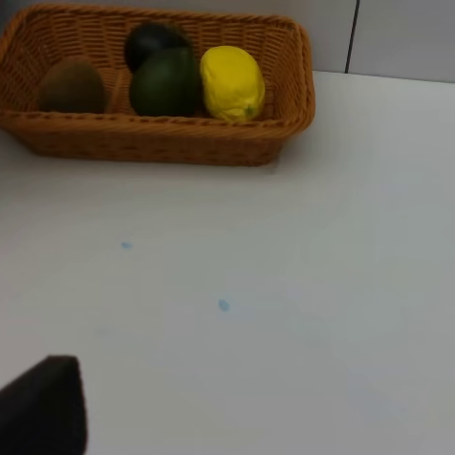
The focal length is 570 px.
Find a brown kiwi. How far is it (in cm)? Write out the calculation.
Pixel: (72, 88)
Edges: (40, 83), (104, 85)
Size in pixels = sqrt((104 - 40)^2 + (85 - 83)^2) = 64 px
Real size: about 5.7 cm
Distance = focal length * real size / size in pixels = 570 * 5.7 / 64 = 50.8 cm
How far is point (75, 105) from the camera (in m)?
0.53
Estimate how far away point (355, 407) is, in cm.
40.1
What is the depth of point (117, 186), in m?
0.53
